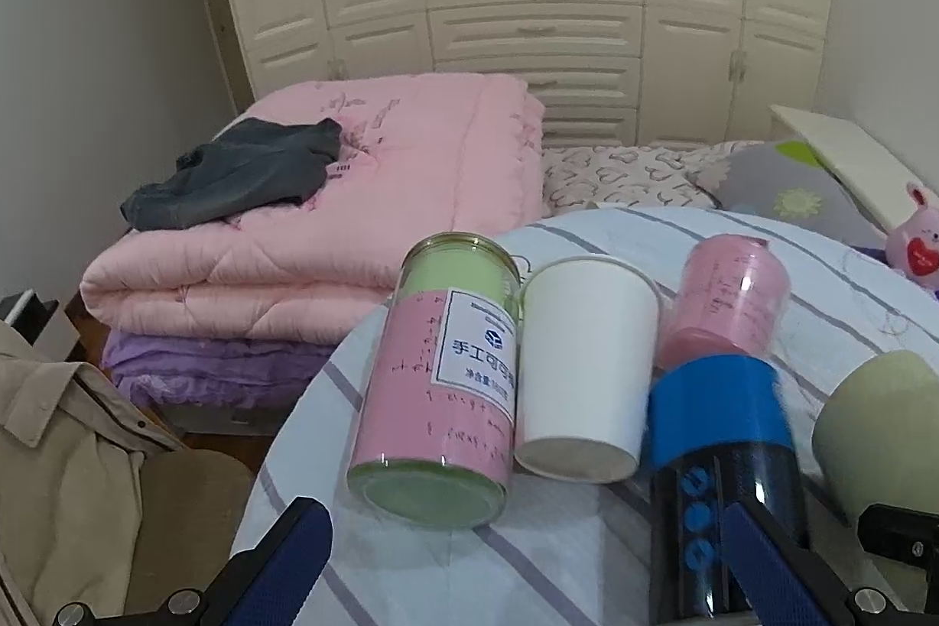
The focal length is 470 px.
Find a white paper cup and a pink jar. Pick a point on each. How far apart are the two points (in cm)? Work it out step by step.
White paper cup: at (591, 313), depth: about 20.2 cm
Pink jar: at (731, 302), depth: about 21.2 cm
Difference across the image: about 7.2 cm
Depth difference = 21.2 - 20.2 = 1.0 cm
Distance = sqrt(difference across the image^2 + depth difference^2) = sqrt(7.2^2 + 1.0^2) = 7.3 cm
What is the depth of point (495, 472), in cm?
17.1
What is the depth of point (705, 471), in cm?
16.0
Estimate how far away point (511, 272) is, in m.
0.24
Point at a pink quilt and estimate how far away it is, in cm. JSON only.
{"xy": [446, 150], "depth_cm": 85.8}
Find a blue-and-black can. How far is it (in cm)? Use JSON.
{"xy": [718, 426], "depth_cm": 16.7}
